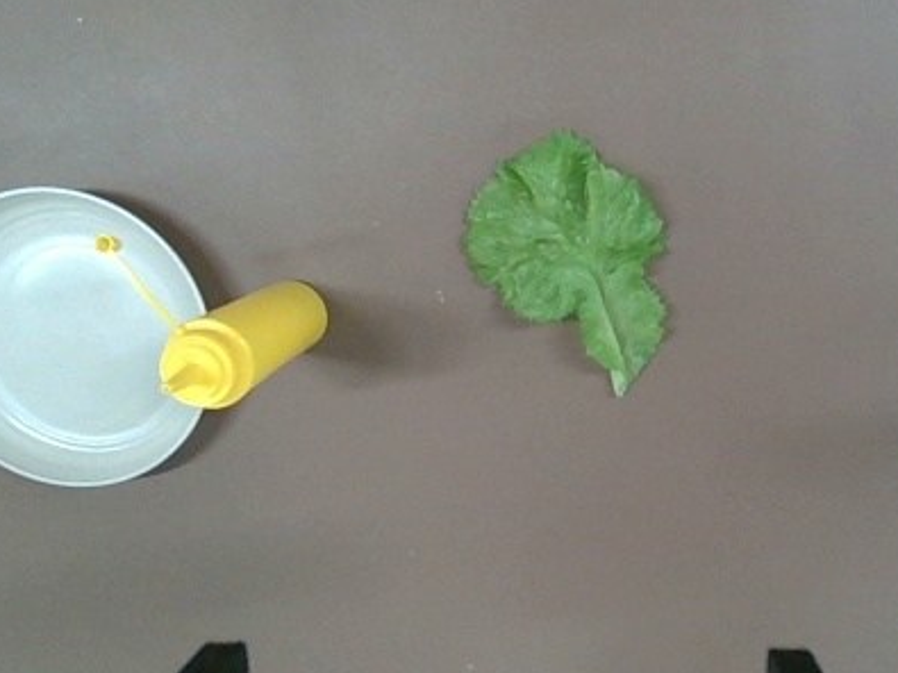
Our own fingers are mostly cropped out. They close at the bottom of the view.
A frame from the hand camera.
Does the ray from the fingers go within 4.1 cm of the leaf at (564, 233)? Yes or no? no
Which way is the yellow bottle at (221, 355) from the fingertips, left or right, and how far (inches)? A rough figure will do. 6 in to the left
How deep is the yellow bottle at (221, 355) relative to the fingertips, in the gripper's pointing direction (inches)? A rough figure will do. approx. 11 in
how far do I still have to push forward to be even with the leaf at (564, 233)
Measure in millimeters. approx. 406 mm
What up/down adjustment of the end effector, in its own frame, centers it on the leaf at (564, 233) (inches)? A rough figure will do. 3 in up
